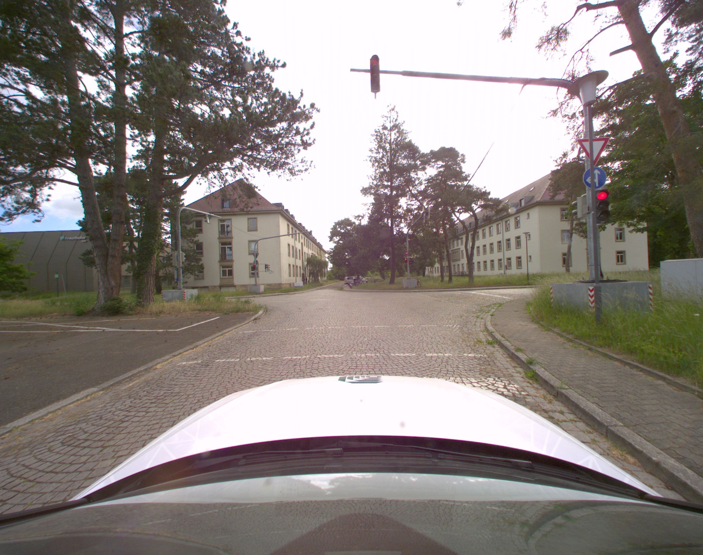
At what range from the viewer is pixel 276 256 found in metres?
40.1

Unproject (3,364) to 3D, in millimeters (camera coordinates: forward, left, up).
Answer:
(5322, 7132, -1759)

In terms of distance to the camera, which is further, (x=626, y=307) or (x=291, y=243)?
(x=291, y=243)

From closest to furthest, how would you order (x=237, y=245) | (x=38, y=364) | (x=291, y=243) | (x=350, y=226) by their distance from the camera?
(x=38, y=364)
(x=237, y=245)
(x=291, y=243)
(x=350, y=226)

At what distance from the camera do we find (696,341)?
3.59 metres

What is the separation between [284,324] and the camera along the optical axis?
9.32 m

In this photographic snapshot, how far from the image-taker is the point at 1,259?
2777 cm

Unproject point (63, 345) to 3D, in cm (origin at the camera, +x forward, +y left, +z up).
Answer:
(668, 743, -176)

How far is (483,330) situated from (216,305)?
40.7 ft

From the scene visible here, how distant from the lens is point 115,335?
785 cm

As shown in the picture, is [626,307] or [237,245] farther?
[237,245]

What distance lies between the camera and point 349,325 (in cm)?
847

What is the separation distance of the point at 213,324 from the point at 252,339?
11.8ft

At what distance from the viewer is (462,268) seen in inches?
2775

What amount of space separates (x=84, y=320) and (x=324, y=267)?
157 feet

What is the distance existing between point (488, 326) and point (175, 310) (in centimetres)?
1393

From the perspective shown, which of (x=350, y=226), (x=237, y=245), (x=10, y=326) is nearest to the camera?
(x=10, y=326)

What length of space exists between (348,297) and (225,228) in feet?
94.9

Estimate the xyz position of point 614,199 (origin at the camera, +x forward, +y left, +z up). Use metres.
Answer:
(18.15, -17.81, 5.25)

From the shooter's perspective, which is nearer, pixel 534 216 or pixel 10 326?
pixel 10 326

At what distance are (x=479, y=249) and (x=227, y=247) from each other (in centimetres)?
5216

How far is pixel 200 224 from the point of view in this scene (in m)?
43.3

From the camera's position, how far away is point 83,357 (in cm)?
564
